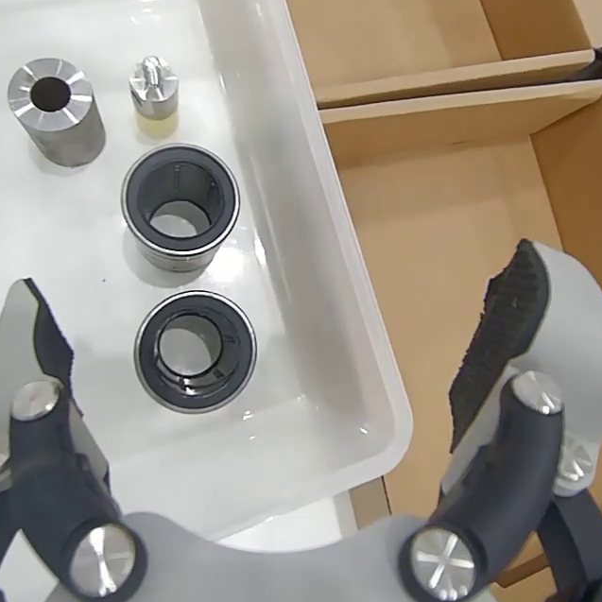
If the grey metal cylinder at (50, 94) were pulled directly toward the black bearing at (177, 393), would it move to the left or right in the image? right
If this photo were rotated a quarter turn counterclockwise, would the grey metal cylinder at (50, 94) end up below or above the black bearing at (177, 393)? below
